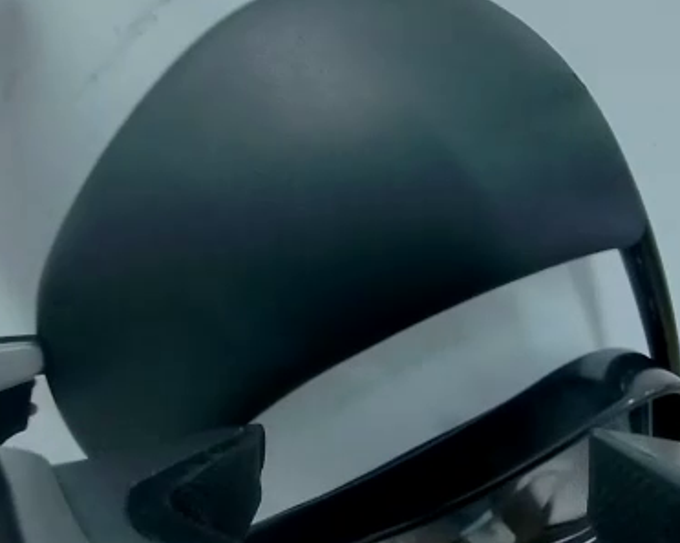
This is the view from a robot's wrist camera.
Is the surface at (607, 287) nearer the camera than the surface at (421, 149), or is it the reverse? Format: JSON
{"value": "surface at (421, 149)"}
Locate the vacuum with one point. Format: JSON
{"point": null}
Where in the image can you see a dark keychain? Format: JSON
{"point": null}
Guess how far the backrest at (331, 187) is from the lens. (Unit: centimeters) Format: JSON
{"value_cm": 11.1}
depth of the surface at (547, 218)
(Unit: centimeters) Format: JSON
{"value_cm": 10.3}
